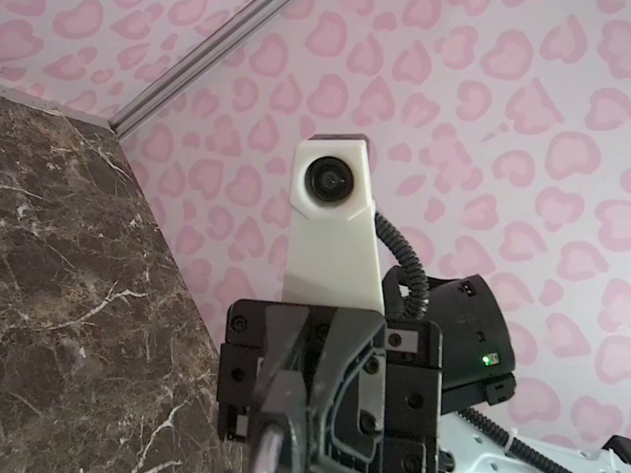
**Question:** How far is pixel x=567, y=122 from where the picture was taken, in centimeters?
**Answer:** Pixel x=567, y=122 sits about 74.9 centimeters away.

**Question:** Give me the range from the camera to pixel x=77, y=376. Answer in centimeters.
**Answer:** Depth: 47.0 centimeters.

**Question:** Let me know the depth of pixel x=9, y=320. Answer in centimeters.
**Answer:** 42.4 centimeters or so.

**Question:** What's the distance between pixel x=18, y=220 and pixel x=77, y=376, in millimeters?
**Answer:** Just about 182 millimeters.

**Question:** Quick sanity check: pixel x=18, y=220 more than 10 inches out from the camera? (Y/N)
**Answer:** Y.

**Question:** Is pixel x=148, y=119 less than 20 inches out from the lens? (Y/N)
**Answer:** N.

